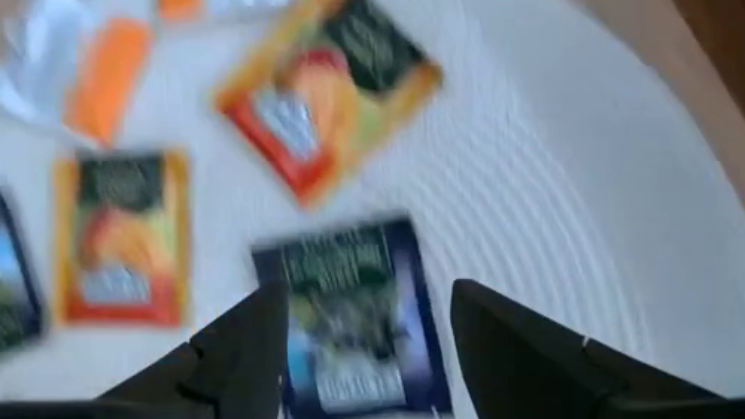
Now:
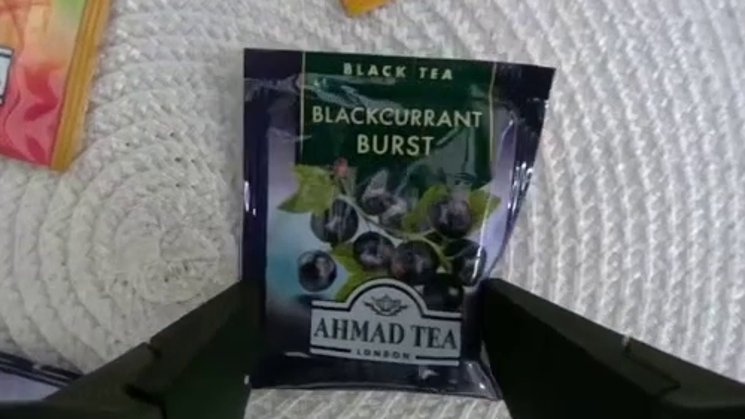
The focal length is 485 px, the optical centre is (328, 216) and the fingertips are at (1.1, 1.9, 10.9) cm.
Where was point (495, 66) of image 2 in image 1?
[381, 223]
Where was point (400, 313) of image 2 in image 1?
[364, 372]
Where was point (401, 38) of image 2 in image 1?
[337, 213]
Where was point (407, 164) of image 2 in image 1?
[351, 286]
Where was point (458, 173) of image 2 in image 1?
[380, 285]
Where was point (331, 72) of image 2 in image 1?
[300, 245]
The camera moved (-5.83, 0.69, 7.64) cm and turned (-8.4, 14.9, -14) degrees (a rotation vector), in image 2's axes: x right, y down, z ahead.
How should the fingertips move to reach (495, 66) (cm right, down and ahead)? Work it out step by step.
In image 1: (381, 223)
Lens distortion: small
Corrected for the turn = (381, 223) rotated by (8.4, -14.9, 14) degrees = (261, 149)
Disparity in x = 261 − 495 = -234 px
Pixels from centre = 261 − 328 = -67 px
Depth = (focal length × move right − pixels from centre × move ahead) / disparity = (485 × (-5.83) − (-67) × 7.64) / (-234) = (-2827.55 − (-511.88)) / (-234) = -2315.67 / (-234) = 9.9 cm
Right of the camera = (x − centre x) × depth / focal length = (495 − 328) × 9.9 / 485 = 3.4 cm
Down from the camera = (y − centre y) × depth / focal length = (66 − 216) × 9.9 / 485 = -3.1 cm
From the fingertips = (right, down, depth) − fingertips = (3.4, -3.1, 9.9) − (1.1, 1.9, 10.9) = (2.3, -5.0, -1.0) cm
If I closed now, would that point be between the fingertips? no
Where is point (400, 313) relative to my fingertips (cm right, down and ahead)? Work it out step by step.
In image 1: (364, 372)
Lens distortion: small
Corrected for the turn = (364, 372) rotated by (8.4, -14.9, 14) degrees = (209, 288)
Disparity in x = 209 − 400 = -191 px
Pixels from centre = 209 − 328 = -119 px
Depth = (focal length × move right − pixels from centre × move ahead) / disparity = (485 × (-5.83) − (-119) × 7.64) / (-191) = (-2827.55 − (-909.16)) / (-191) = -1918.39 / (-191) = 10.0 cm
Right of the camera = (x − centre x) × depth / focal length = (400 − 328) × 10.0 / 485 = 1.5 cm
Down from the camera = (y − centre y) × depth / focal length = (313 − 216) × 10.0 / 485 = 2.0 cm
From the fingertips = (right, down, depth) − fingertips = (1.5, 2.0, 10.0) − (1.1, 1.9, 10.9) = (0.4, 0.1, -0.9) cm
If I closed now, would that point be between the fingertips? yes
